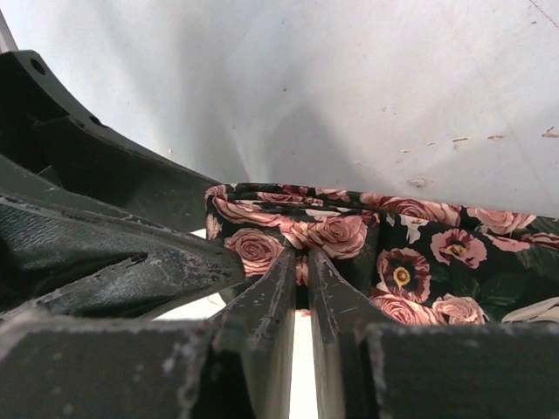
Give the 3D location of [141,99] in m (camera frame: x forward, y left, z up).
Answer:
(0.241, 0.087, 0.069)

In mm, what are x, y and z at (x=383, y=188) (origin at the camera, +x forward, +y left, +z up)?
(148, -42, 9)

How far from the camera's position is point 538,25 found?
107 millimetres

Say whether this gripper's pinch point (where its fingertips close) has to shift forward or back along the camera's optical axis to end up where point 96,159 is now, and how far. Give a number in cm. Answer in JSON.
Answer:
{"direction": "forward", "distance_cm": 2.8}

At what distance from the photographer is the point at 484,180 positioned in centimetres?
12.4

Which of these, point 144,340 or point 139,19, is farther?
point 139,19

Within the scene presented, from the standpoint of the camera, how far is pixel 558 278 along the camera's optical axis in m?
0.106

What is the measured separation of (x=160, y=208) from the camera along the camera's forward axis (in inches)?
7.45

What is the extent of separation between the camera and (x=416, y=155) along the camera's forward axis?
138 mm

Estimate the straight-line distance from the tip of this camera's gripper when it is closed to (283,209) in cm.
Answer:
1.9

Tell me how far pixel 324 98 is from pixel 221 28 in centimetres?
7.1

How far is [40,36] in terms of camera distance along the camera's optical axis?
12.30 inches

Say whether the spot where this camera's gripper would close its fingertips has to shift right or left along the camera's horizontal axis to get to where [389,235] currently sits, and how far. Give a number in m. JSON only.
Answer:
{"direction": "right", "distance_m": 0.034}

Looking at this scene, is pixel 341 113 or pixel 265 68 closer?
pixel 341 113

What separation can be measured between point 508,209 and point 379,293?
57mm

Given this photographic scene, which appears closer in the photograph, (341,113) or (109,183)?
(341,113)

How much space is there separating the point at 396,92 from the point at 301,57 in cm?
4.7

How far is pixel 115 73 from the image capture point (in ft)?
0.834

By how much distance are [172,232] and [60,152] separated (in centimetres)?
8.1

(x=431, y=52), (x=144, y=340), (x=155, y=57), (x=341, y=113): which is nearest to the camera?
(x=144, y=340)

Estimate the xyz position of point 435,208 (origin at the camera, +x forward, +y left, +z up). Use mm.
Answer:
(131, -56, 0)

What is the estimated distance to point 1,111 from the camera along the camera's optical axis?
158 mm

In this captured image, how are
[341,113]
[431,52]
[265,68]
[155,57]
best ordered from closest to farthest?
[431,52], [341,113], [265,68], [155,57]

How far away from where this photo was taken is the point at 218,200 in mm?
158

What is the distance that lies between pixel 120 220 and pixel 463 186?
0.386ft

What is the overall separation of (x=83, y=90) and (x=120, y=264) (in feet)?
0.685

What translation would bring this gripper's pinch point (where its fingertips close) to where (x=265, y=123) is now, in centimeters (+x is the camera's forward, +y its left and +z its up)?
(3.2, 1.5, 5.9)
